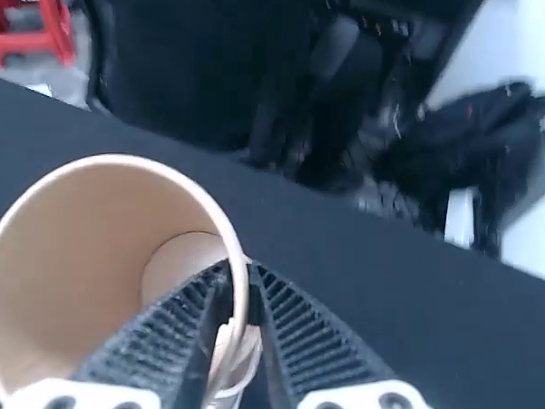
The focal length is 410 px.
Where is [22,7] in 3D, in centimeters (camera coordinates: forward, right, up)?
(153.3, -95.2, 74.9)

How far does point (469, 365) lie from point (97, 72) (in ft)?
2.49

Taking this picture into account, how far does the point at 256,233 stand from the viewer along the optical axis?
0.42m

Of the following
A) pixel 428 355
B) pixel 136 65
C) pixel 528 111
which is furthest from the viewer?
pixel 528 111

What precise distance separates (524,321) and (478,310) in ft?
0.15

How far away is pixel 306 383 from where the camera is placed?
79 mm

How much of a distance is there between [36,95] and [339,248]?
40.2cm

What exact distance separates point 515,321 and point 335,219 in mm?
195

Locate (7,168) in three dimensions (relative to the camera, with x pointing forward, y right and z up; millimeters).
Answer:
(432, -282, 39)

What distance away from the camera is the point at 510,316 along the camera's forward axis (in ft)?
1.33

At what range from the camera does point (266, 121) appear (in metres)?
0.79

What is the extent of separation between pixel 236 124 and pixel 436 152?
0.56m

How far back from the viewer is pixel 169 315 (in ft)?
0.31

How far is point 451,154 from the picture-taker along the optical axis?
3.409ft

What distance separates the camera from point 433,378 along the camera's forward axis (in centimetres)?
36.8

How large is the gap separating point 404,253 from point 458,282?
57 mm

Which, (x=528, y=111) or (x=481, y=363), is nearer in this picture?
(x=481, y=363)

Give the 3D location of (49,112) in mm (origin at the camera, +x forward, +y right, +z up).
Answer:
(479, -262, 108)

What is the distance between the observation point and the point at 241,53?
684 millimetres

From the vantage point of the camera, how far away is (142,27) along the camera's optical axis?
653 mm

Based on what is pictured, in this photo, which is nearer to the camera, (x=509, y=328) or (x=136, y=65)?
(x=509, y=328)

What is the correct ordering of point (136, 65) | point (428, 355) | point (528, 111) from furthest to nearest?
point (528, 111) → point (136, 65) → point (428, 355)
